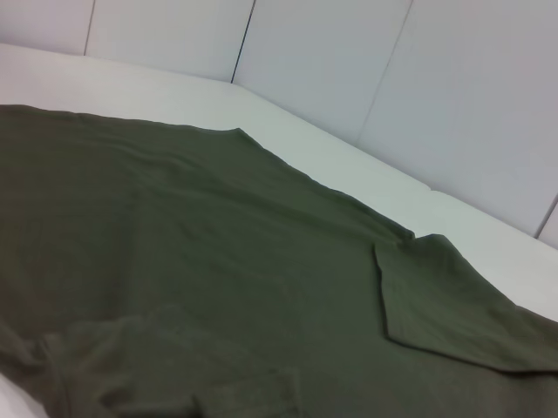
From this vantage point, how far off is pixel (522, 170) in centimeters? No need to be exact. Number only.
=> 88
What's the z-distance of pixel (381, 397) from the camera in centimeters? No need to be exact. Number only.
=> 34
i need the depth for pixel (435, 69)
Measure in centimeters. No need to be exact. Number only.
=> 97
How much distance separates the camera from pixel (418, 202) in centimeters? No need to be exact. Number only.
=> 83
